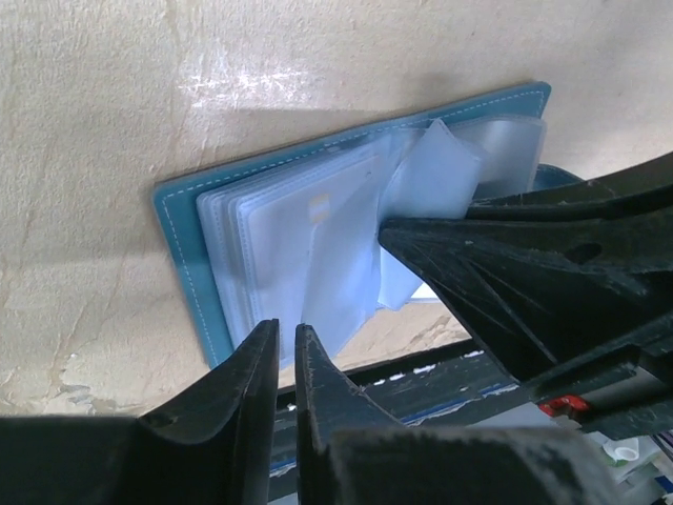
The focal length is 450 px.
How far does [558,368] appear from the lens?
0.492 feet

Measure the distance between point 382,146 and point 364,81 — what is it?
0.076ft

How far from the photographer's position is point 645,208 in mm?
133

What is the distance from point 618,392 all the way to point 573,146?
135 millimetres

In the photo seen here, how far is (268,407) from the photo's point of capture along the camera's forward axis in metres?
0.105

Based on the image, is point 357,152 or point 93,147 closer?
point 93,147

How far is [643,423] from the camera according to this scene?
136 mm

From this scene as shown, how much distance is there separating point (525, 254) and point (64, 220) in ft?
0.459

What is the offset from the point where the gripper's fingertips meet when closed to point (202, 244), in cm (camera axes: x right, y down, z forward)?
(-3.0, -2.8, 0.8)

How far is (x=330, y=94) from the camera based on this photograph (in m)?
0.146

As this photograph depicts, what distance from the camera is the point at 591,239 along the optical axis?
0.425 feet

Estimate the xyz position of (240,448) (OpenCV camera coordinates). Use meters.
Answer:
(-0.014, 0.028, 0.064)

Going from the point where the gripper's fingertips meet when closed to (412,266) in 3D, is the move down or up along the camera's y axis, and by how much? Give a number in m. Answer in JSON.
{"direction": "up", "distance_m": 0.020}

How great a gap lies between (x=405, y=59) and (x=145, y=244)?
0.349 feet

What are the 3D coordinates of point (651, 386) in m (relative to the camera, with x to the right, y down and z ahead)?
(0.088, 0.037, 0.130)

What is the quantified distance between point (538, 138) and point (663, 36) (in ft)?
0.277

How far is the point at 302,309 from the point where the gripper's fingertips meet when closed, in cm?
3.5

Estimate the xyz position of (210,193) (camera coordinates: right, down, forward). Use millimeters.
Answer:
(-40, -19, 141)

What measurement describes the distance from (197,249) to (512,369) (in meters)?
0.122

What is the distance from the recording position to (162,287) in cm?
16.3

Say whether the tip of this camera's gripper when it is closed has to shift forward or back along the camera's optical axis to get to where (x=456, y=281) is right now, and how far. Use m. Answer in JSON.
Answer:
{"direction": "forward", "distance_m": 0.026}

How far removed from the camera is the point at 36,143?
11.4 centimetres

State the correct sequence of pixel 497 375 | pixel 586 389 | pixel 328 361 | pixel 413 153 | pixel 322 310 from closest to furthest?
pixel 328 361 < pixel 586 389 < pixel 413 153 < pixel 322 310 < pixel 497 375

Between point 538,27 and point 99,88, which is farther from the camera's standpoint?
point 538,27

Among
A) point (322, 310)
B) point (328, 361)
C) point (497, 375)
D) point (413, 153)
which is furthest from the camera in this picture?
point (497, 375)

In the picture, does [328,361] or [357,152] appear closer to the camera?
[328,361]

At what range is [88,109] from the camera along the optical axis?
0.115 metres
